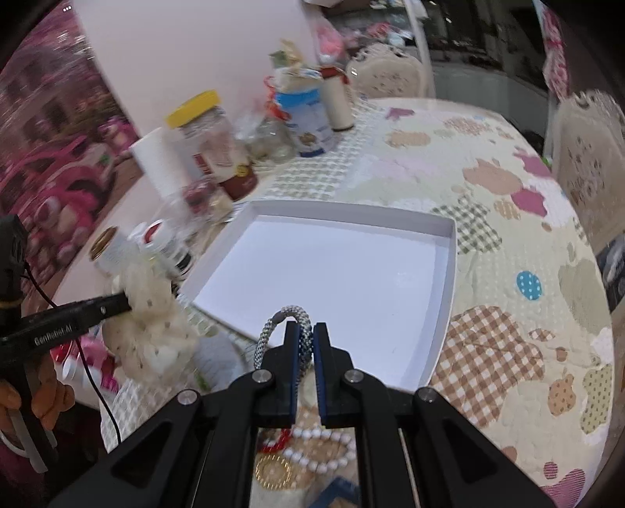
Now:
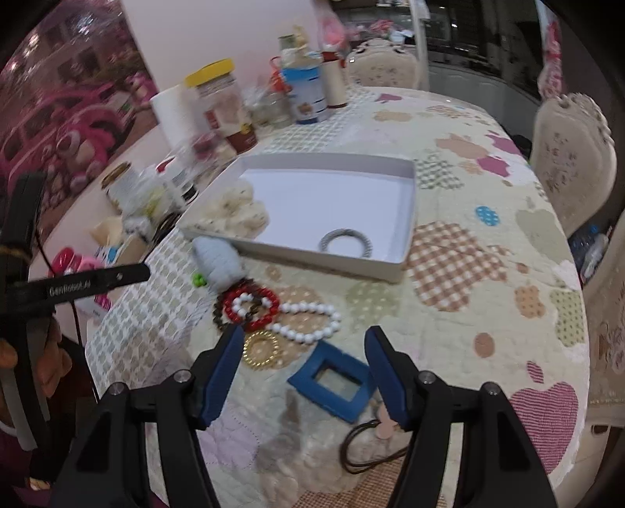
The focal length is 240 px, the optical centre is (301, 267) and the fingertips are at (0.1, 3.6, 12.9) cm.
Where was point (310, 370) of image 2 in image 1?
[323, 505]
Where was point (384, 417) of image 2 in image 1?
out of view
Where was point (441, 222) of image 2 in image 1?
[479, 307]
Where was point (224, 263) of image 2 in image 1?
[229, 376]
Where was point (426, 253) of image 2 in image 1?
[460, 356]
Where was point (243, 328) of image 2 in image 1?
[256, 448]
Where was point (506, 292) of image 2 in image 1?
[541, 390]
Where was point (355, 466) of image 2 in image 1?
out of view
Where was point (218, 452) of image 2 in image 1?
out of view
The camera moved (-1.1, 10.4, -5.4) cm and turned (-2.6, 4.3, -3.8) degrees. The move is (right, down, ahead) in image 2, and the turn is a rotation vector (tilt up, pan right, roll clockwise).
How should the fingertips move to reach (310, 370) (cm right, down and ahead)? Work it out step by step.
Match in image 1: (323, 505)
Lens distortion: too large to triangulate
Estimated depth: about 18.4 cm
Right of the camera: about 0.7 cm
Down from the camera: about 8.4 cm
From the fingertips = (right, down, depth) - fingertips = (0.7, 8.4, 18.4) - (0.1, 3.6, 12.9) = (0.6, 4.8, 5.5) cm
If I closed now, would that point be between the fingertips? no
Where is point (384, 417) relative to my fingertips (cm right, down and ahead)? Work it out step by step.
Match in image 1: out of view, so can't triangulate
Estimated depth: about 15.9 cm
Right of the camera: about 6.7 cm
Down from the camera: about 12.2 cm
From the fingertips = (right, down, depth) - fingertips = (6.7, 12.2, 15.9) - (0.1, 3.6, 12.9) = (6.6, 8.6, 3.0) cm
If I closed now, would that point be between the fingertips? no
